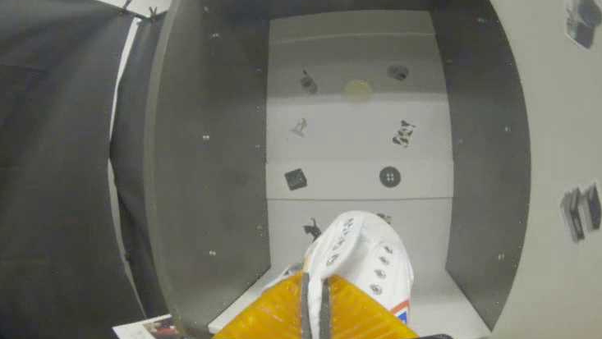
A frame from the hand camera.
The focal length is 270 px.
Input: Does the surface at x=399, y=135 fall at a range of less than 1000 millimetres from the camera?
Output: Yes.
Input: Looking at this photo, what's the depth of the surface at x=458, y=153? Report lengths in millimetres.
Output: 397 millimetres.
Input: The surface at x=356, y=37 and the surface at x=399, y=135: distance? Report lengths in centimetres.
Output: 25.0 centimetres.
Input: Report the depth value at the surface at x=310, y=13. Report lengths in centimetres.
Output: 49.4 centimetres.
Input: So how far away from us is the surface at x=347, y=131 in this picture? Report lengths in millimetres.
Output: 479 millimetres.
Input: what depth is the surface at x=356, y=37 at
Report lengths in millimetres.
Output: 482 millimetres.
